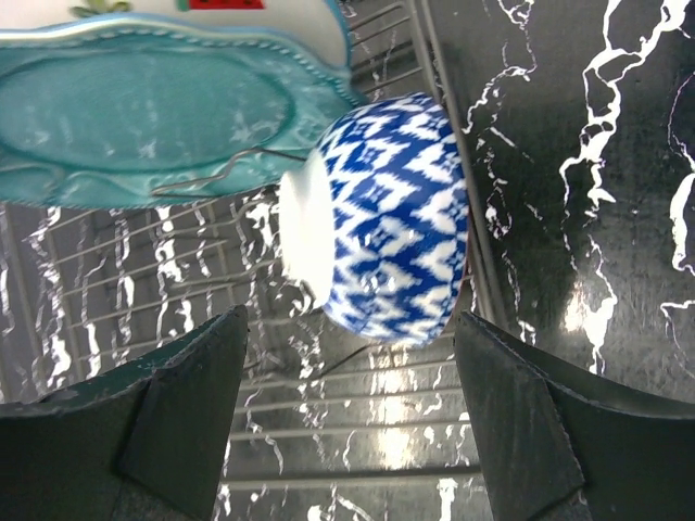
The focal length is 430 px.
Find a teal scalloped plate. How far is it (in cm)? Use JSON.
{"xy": [110, 141], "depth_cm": 20.8}
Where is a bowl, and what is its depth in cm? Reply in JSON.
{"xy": [375, 205], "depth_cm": 15.0}
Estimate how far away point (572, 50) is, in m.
0.228
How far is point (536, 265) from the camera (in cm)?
24.4
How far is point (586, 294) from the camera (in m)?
0.235
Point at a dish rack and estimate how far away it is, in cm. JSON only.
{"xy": [337, 413], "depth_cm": 30.6}
